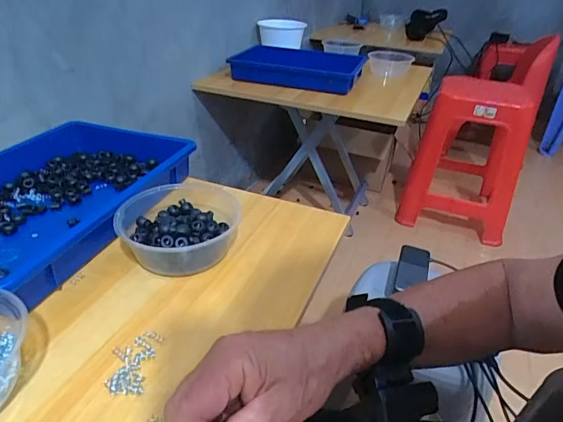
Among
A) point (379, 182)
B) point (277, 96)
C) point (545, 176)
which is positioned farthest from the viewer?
point (545, 176)

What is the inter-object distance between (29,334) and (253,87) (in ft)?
2.837

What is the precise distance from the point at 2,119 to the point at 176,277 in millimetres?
491

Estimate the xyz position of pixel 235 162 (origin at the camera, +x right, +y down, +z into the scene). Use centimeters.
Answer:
(-16.7, -17.7, 149.5)

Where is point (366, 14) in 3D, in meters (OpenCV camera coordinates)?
(0.415, -0.960, 2.007)

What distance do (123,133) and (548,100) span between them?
80.44 inches

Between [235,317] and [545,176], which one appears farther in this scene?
[545,176]

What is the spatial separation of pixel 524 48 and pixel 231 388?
220.2 centimetres

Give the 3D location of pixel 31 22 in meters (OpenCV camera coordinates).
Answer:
(-0.430, -0.324, 0.707)

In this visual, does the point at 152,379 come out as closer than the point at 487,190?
Yes

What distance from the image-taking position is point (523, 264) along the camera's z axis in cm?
34.6

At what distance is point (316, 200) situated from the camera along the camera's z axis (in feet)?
5.331

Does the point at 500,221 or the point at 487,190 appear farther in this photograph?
the point at 487,190

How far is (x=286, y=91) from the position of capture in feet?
3.600

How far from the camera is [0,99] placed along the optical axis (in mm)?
699

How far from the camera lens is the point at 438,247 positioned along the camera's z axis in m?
1.383

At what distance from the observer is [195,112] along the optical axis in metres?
1.229

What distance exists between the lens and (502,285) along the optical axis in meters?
0.341

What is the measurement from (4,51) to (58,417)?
0.619 metres

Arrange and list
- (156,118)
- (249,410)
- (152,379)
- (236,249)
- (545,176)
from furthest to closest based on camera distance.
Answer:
(545,176) → (156,118) → (236,249) → (152,379) → (249,410)

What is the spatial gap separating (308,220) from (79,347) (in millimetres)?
324

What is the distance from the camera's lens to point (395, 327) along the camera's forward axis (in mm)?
297

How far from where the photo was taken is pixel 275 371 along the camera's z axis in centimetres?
24.0
